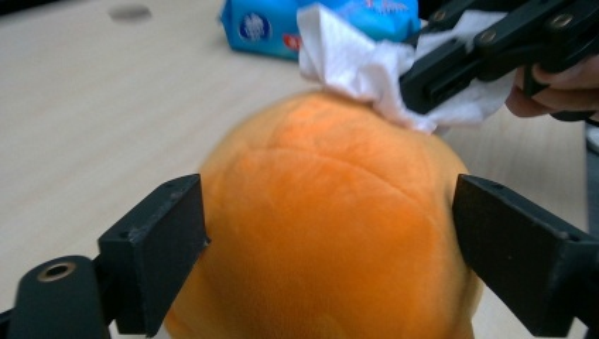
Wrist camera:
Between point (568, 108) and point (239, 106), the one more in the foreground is point (568, 108).
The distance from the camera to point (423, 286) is 3 in.
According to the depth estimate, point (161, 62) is 13 in from the camera.
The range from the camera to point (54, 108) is 10 in.
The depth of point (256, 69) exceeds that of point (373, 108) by 8 in.
